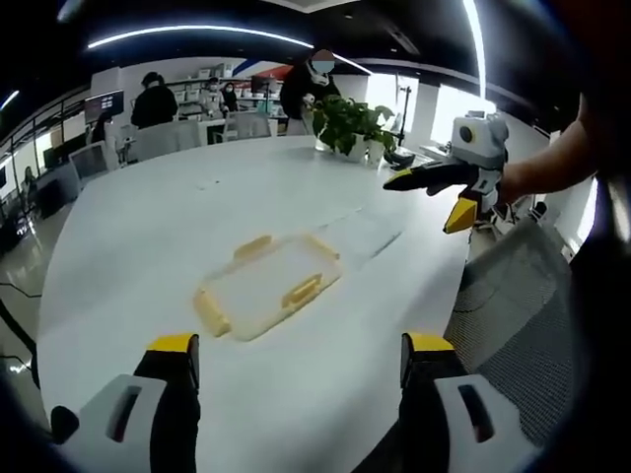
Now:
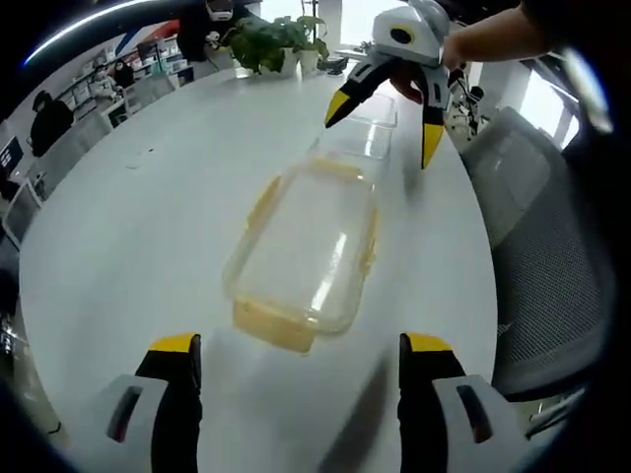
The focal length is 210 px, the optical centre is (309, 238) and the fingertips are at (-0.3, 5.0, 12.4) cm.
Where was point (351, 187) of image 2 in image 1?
[323, 265]
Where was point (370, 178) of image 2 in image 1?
[341, 264]
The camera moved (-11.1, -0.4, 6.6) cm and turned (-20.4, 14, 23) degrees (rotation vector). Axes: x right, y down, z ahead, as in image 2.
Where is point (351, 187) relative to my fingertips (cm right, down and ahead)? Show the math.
Same point in image 1: (323, 265)
Lens distortion: small
Corrected for the turn = (323, 265) rotated by (20.4, -14, -23) degrees = (266, 193)
Shift in x = 266 - 351 = -85 px
Pixels from centre = 266 - 309 = -43 px
Depth = (focal length · move right - pixels from centre · move ahead) / shift = (210 · (-11.1) - (-43) · 6.6) / (-85) = (-2331 - (-283.8)) / (-85) = -2047.2 / (-85) = 24.1 cm
Right of the camera ≈ 4.9 cm
Down from the camera ≈ -6.1 cm
Offset = (right, down, depth) - fingertips = (4.9, -6.1, 24.1) - (-0.3, 5.0, 12.4) = (5.2, -11.1, 11.7) cm
Between the fingers? no
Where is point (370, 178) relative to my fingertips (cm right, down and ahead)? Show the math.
Same point in image 1: (341, 264)
Lens distortion: small
Corrected for the turn = (341, 264) rotated by (20.4, -14, -23) degrees = (283, 185)
Shift in x = 283 - 370 = -87 px
Pixels from centre = 283 - 309 = -26 px
Depth = (focal length · move right - pixels from centre · move ahead) / shift = (210 · (-11.1) - (-26) · 6.6) / (-87) = (-2331 - (-171.6)) / (-87) = -2159.4 / (-87) = 24.8 cm
Right of the camera ≈ 7.6 cm
Down from the camera ≈ -7.5 cm
Offset = (right, down, depth) - fingertips = (7.6, -7.5, 24.8) - (-0.3, 5.0, 12.4) = (7.9, -12.5, 12.4) cm
Between the fingers? no
